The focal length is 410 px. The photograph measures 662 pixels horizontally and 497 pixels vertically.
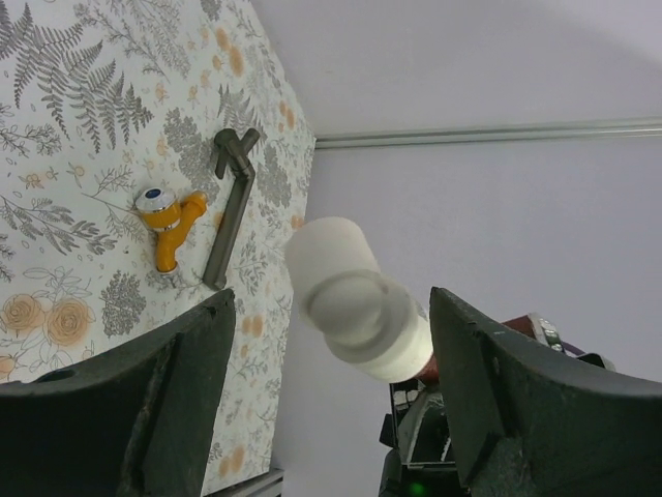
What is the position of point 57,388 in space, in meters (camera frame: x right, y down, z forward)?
(-0.045, 0.022, 0.064)

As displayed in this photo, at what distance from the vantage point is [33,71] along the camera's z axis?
0.301m

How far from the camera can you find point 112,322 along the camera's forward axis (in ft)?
1.239

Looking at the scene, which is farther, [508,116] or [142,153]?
[508,116]

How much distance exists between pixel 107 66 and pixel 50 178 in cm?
12.2

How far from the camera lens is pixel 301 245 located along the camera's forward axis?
0.165 meters

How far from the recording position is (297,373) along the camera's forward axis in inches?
32.76

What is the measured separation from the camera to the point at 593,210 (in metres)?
0.802

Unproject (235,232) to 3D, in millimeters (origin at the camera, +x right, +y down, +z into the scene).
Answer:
(-138, -23, 548)

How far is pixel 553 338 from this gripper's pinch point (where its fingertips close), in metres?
0.119

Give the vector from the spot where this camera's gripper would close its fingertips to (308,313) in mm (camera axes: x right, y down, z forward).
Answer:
(-9, 4, 1)

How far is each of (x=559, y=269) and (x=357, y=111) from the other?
52.2 cm

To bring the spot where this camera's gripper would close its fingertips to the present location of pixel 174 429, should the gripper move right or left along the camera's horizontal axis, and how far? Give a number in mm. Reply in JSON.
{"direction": "left", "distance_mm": 36}

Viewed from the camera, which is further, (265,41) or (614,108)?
(614,108)

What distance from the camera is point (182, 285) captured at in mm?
479

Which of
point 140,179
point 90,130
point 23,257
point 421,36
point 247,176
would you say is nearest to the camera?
point 23,257

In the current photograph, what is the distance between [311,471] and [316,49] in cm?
78.3

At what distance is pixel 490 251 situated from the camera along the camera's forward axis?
82.3 cm

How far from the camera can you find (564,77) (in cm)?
73.3

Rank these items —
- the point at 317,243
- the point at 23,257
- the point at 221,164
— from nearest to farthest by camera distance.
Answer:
the point at 317,243 → the point at 23,257 → the point at 221,164

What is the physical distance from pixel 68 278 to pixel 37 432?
1.104ft

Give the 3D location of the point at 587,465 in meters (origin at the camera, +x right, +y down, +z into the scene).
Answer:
(0.037, 0.032, 0.060)

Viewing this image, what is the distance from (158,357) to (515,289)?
31.56 inches

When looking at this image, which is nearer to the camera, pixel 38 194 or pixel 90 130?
pixel 38 194

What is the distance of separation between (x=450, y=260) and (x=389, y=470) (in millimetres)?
531

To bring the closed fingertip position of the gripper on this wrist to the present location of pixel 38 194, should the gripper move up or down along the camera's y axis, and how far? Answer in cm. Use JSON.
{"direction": "up", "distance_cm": 6.2}

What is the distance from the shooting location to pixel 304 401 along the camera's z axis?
0.812 metres
